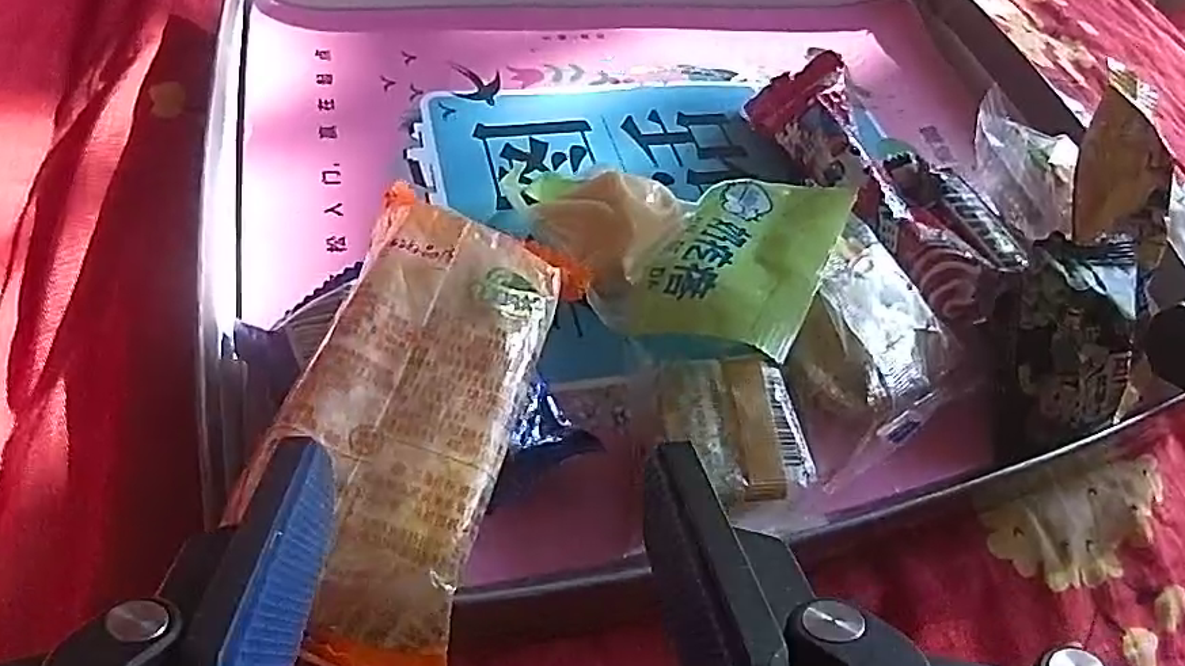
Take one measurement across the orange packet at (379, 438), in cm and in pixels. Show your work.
Actual size ≈ 3.8 cm
Edge pixels: (278, 411), (498, 470)
Apparent size = √((498 − 278)² + (470 − 411)²) = 228 px
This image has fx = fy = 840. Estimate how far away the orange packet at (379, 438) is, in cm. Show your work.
Depth = focal length × actual size / apparent size = 840 × 3.8 / 228 = 14.0 cm
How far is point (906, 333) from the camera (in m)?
0.189
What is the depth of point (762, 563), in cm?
8.6
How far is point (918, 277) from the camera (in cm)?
21.6
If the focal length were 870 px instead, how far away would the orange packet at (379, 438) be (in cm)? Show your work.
Depth = focal length × actual size / apparent size = 870 × 3.8 / 228 = 14.5 cm
